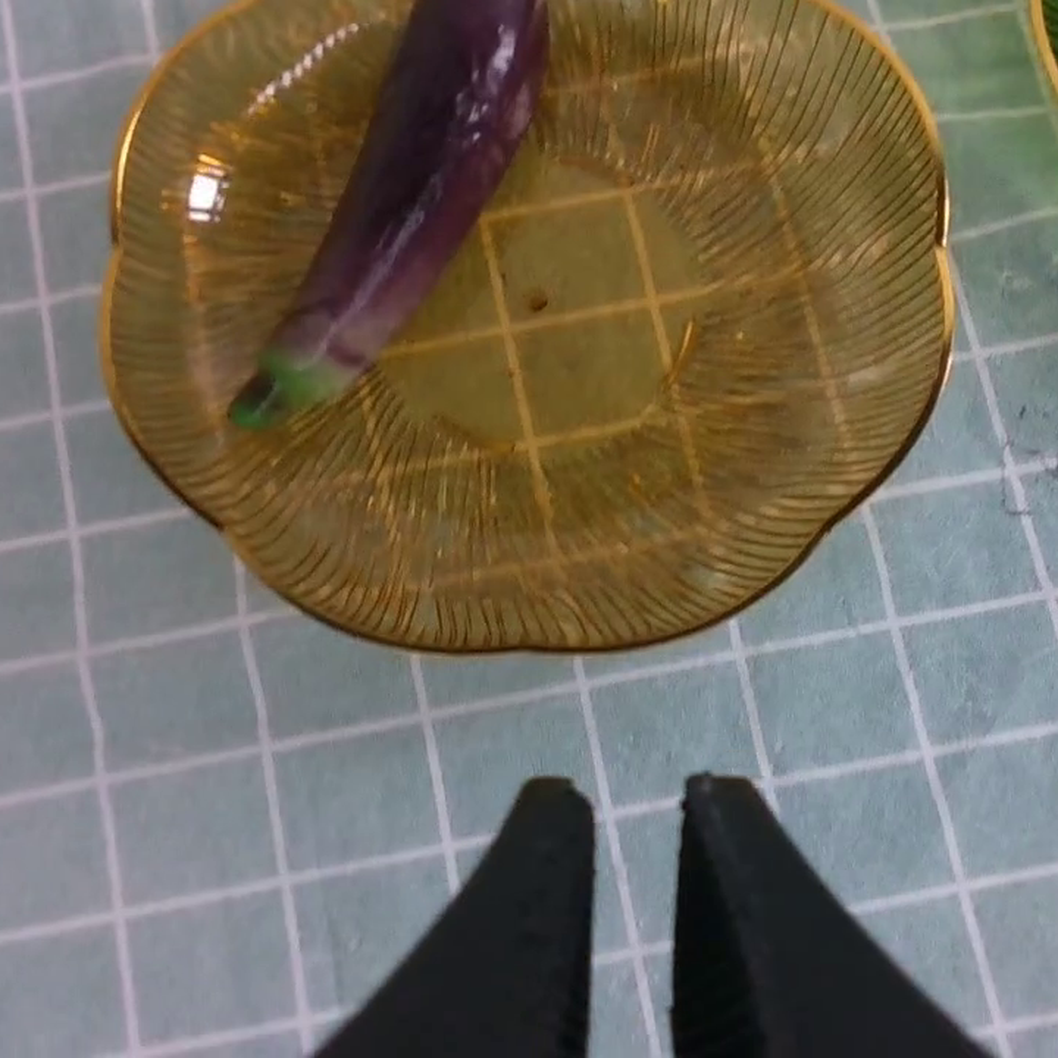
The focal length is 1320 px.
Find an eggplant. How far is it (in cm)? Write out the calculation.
Position in the image: (462, 85)
Edges: (344, 191), (460, 244)
Apparent size = √((460 - 344)² + (244 - 191)²) = 128 px
Actual size ≈ 3.7 cm
Depth = focal length × actual size / apparent size = 1320 × 3.7 / 128 = 38.2 cm
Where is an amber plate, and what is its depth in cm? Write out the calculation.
Position in the image: (650, 391)
Edges: (102, 326), (952, 326)
Apparent size = 952 - 102 = 850 px
Actual size ≈ 24.3 cm
Depth = focal length × actual size / apparent size = 1320 × 24.3 / 850 = 37.7 cm
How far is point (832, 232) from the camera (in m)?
0.420
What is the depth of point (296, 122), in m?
0.419
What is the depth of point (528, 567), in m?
0.399
